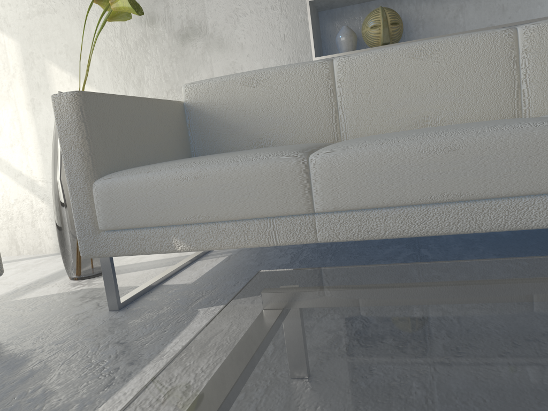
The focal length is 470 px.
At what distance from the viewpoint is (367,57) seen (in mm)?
1562

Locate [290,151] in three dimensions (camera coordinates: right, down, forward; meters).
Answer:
(0.04, -0.13, 1.10)

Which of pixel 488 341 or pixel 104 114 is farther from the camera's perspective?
pixel 104 114

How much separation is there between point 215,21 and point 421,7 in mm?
828

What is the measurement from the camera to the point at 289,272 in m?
0.75

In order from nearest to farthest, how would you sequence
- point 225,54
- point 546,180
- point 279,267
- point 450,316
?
point 450,316 < point 546,180 < point 279,267 < point 225,54

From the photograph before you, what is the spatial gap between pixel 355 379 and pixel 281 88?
1.36 metres

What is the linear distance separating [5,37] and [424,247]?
2058mm

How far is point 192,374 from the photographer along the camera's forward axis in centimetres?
45

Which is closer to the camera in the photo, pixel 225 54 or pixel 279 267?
pixel 279 267

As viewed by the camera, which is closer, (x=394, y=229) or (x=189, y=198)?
(x=394, y=229)

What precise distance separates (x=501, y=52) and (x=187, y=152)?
1097mm

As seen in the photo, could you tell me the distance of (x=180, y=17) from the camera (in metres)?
1.95

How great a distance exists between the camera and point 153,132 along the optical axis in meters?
1.53

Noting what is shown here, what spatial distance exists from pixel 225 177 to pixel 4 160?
5.56 ft

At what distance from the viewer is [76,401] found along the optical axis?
32.2 inches

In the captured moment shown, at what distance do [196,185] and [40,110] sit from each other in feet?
4.76

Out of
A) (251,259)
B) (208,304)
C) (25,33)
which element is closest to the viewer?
(208,304)

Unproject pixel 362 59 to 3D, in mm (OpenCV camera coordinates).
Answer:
(291, -482, 1568)

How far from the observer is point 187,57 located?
197cm

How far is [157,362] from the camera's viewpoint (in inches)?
36.8

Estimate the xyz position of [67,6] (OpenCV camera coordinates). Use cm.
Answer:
(-91, -87, 208)

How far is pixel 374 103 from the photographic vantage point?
1.58 metres
